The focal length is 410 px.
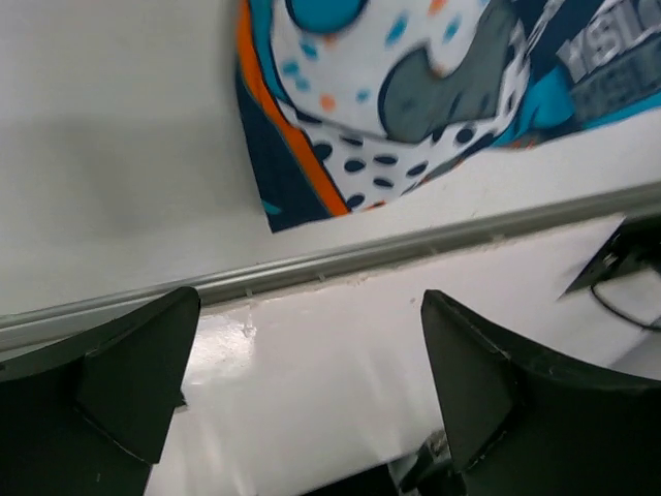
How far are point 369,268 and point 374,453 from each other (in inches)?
19.81

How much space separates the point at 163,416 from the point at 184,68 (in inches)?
4.80

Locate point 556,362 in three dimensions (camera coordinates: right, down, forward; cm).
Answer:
(4.6, 2.2, 8.0)

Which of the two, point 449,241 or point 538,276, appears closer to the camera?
point 449,241

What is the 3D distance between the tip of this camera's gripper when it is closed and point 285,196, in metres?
0.06

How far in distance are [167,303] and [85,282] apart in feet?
0.35

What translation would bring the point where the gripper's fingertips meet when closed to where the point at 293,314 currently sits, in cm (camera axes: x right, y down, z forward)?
(-1.7, 2.7, 13.9)

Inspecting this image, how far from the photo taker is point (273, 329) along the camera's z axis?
0.29 m

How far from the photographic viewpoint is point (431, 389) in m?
0.53

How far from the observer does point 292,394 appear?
0.38 meters

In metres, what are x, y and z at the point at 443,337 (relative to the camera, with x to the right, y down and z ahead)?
(0.036, 0.026, 0.123)

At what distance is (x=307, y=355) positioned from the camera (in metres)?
0.34

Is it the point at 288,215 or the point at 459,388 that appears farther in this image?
the point at 288,215

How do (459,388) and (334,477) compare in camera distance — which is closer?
(459,388)

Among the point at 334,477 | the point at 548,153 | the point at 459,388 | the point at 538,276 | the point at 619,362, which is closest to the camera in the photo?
the point at 459,388

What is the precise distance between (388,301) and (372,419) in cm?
27.5

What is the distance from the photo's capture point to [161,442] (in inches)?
4.69

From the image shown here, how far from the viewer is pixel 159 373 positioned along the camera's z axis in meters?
0.12

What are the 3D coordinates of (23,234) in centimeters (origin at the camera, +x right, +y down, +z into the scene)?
(-13.2, -0.8, 17.4)

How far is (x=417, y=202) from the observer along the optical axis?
25.6 cm

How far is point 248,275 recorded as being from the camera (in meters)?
0.25

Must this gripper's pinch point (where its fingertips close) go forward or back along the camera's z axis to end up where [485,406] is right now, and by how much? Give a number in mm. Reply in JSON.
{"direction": "back", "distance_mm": 59}

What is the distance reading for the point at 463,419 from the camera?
105 mm

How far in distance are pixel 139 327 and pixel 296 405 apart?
0.33 metres

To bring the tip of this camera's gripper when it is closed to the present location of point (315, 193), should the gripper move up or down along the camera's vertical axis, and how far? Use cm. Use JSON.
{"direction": "up", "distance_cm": 4.4}

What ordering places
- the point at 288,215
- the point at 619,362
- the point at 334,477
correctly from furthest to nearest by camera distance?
the point at 619,362 → the point at 334,477 → the point at 288,215

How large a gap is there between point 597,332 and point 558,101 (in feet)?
1.83
